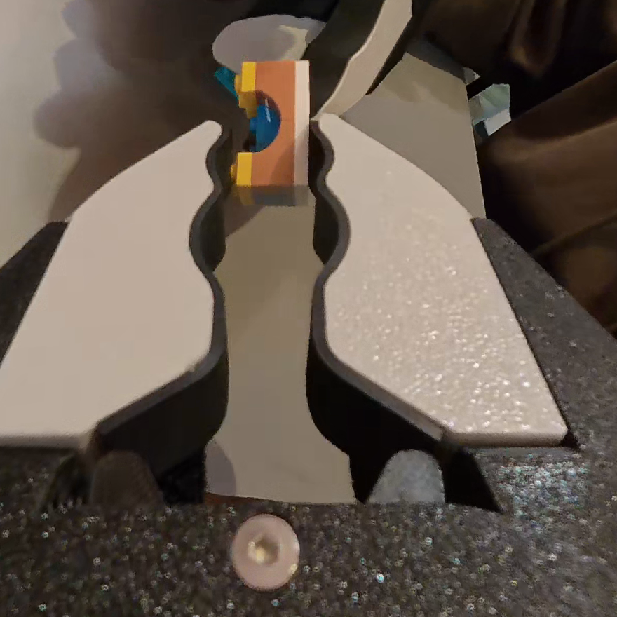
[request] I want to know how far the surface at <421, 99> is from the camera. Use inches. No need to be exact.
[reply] roughly 14 inches
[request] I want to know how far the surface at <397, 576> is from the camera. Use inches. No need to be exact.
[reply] roughly 2 inches
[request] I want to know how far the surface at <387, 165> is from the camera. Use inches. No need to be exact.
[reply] roughly 4 inches
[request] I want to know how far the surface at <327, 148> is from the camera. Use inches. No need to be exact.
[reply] roughly 4 inches
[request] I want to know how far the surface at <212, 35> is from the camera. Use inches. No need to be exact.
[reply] roughly 9 inches
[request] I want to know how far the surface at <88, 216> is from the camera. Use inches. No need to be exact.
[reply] roughly 4 inches
